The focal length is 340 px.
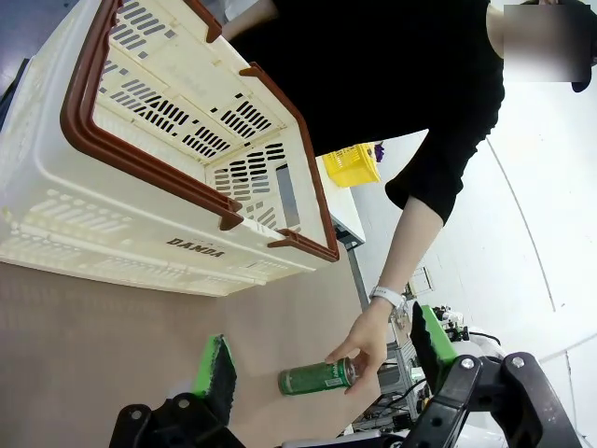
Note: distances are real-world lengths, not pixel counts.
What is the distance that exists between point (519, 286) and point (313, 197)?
354.2cm

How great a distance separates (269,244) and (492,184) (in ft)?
12.473

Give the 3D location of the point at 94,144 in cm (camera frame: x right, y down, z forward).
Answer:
(-11.2, -5.2, 15.1)

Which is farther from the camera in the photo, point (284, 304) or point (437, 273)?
point (437, 273)

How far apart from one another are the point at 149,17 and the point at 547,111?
444.9 cm

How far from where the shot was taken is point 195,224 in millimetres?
257

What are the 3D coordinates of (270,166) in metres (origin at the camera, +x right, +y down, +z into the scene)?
(-0.057, -0.120, 0.533)

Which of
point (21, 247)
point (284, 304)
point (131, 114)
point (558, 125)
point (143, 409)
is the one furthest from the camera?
point (558, 125)

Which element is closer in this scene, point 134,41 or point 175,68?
point 134,41

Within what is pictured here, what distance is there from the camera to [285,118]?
51.4 centimetres

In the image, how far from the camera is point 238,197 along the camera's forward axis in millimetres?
549

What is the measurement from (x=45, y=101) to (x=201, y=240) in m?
0.178

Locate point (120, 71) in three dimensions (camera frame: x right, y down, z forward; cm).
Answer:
(-23.3, -21.5, 34.5)

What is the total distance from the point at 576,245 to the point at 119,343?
4102mm

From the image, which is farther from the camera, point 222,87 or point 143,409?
point 222,87

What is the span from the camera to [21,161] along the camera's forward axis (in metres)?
0.161

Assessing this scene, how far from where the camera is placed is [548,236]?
3047mm

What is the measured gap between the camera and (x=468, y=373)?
8.5 cm

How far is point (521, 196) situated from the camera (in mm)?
3231

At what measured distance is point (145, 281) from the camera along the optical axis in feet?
1.184

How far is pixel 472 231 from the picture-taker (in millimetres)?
3437

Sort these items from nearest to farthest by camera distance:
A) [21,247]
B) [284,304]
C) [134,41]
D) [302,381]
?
[21,247] < [134,41] < [302,381] < [284,304]

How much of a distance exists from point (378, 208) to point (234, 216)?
148.15 inches
